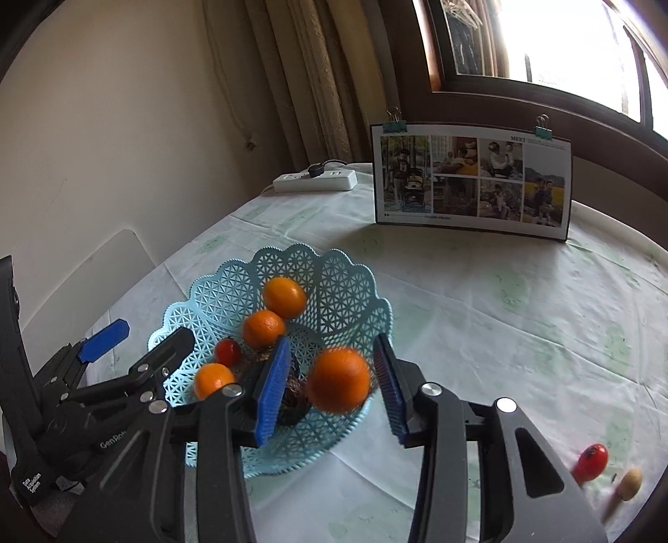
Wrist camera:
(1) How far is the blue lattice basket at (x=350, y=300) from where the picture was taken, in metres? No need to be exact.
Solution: Roughly 0.22m.
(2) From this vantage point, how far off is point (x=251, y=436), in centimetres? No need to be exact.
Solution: Looks like 6cm.
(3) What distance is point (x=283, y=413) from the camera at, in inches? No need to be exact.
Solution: 6in from the camera.
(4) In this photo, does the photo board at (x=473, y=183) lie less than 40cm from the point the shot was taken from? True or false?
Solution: true
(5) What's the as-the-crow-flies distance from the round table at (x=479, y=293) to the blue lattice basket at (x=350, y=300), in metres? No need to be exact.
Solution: It comes to 0.13m.
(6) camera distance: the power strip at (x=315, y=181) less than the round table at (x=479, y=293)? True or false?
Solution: false
